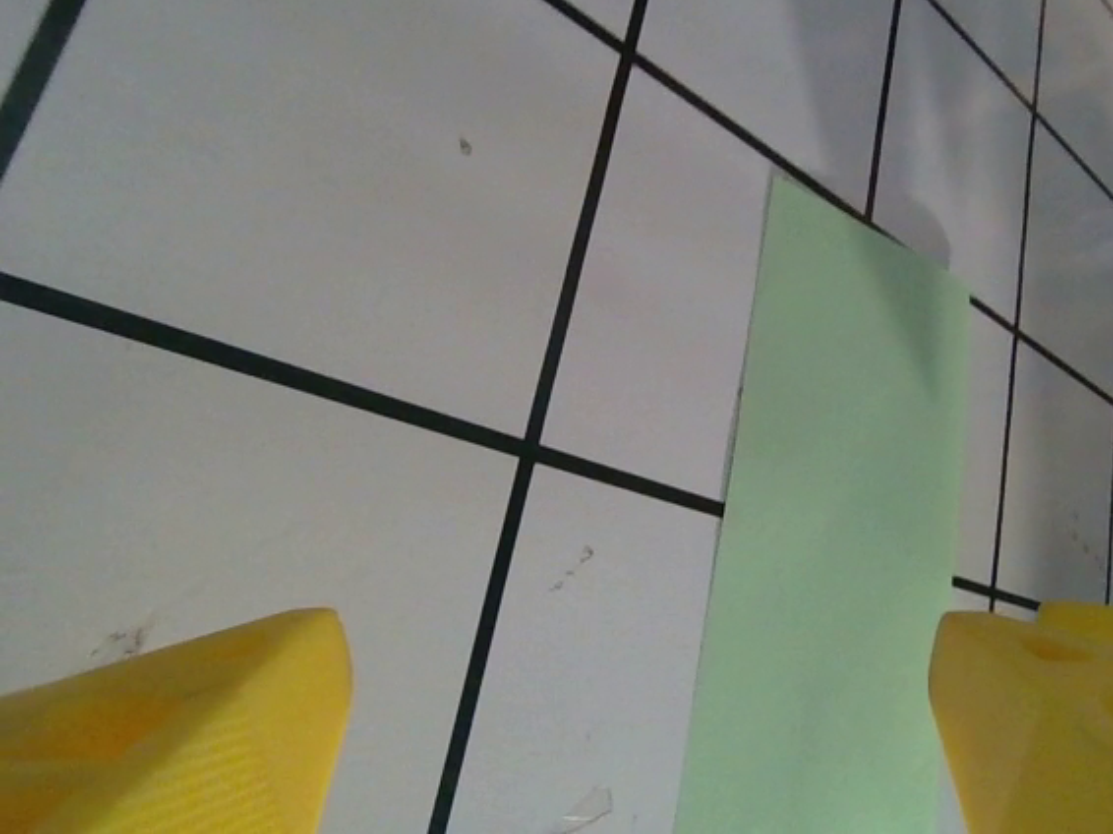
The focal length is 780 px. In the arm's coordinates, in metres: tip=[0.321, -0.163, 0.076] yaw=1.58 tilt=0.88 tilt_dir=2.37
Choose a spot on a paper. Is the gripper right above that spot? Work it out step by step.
Paper: at (811, 720)
Spot straight below the gripper: (402, 582)
Offset right in the picture ≈ 0.118 m
Offset up in the picture ≈ -0.049 m
Picture right, in the arm's axes = (cos(yaw), sin(yaw)) = (cos(1.58), sin(1.58)) = (-0.009, 1.000)
Picture up, in the arm's axes = (-sin(yaw), cos(yaw)) = (-1.000, -0.009)
Move = offset right · picture right + offset up · picture up = 0.118 · (-0.009, 1.000) + (-0.049) · (-1.000, -0.009) = (0.048, 0.118) m
Target = tip + move = (0.321, -0.163) + (0.048, 0.118) = (0.369, -0.045) m
Distance to move = √(0.048² + 0.118²) = 0.127 m
Lined up (within 0.02 m)? 0.127 ≥ 0.02, so no
